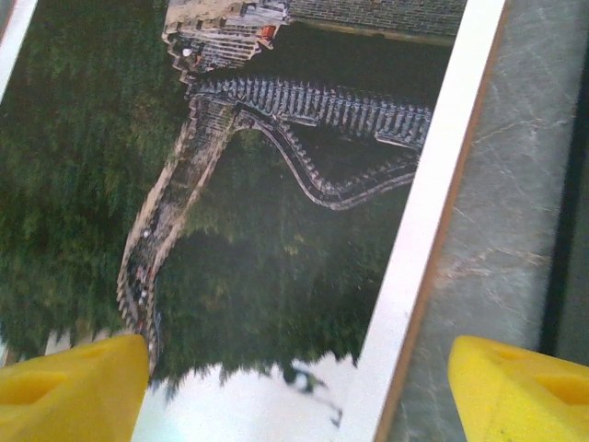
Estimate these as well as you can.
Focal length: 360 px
measured depth of the surface at (299, 422) = 0.172 m
the surface at (429, 349) range from camera = 0.166 m
the surface at (199, 424) observed depth = 0.182 m
measured depth of the surface at (555, 352) = 0.153 m
the surface at (405, 349) camera range = 0.167 m
